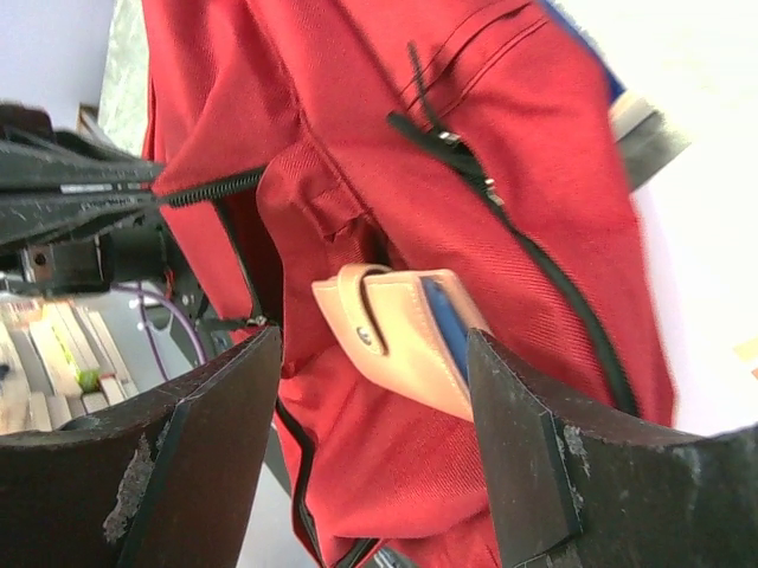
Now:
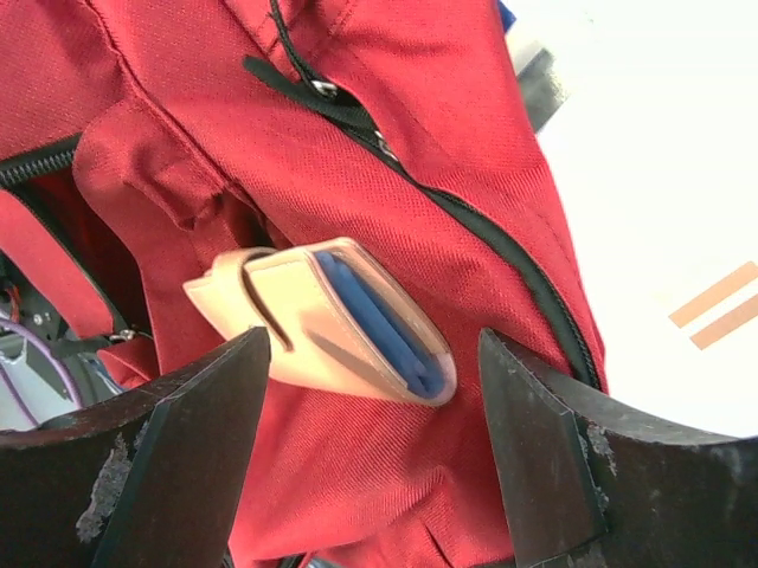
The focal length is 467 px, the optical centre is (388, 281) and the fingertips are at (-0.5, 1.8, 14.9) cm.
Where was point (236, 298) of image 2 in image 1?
[352, 304]
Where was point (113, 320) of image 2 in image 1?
[252, 307]
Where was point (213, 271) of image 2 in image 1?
[338, 278]
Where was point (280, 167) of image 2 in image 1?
[404, 203]
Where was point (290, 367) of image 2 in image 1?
[383, 370]
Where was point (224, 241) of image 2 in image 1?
[351, 255]
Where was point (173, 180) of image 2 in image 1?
[325, 204]
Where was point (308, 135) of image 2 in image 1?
[430, 179]
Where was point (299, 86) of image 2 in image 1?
[428, 137]
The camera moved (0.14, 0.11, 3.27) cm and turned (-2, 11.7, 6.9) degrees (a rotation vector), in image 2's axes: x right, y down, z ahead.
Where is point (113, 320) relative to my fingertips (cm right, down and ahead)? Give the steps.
In image 1: (252, 307)
Lens distortion: small, but the parallax is too slight for a reliable depth
Depth by eye: about 22.9 cm
Right of the camera: about -13.7 cm
Down from the camera: about 1.9 cm
From the fingertips = (right, down, depth) - fingertips = (-13.7, 1.9, 22.9) - (-0.5, 1.8, 14.9) = (-13.2, 0.1, 8.0) cm
Between the fingers? no
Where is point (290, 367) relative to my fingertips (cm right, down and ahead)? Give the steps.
In image 1: (383, 370)
Lens distortion: small
Corrected for the turn = (383, 370) rotated by (2, -11.7, -6.9) degrees = (297, 361)
Parallax in x = 297 - 290 = 7 px, too small to triangulate
Depth by eye: about 18.7 cm
Right of the camera = (x - centre x) * depth / focal length = (290 - 388) * 18.7 / 467 = -3.9 cm
Down from the camera = (y - centre y) * depth / focal length = (367 - 281) * 18.7 / 467 = 3.4 cm
From the fingertips = (right, down, depth) - fingertips = (-3.9, 3.4, 18.7) - (-0.5, 1.8, 14.9) = (-3.4, 1.6, 3.8) cm
Between the fingers? no
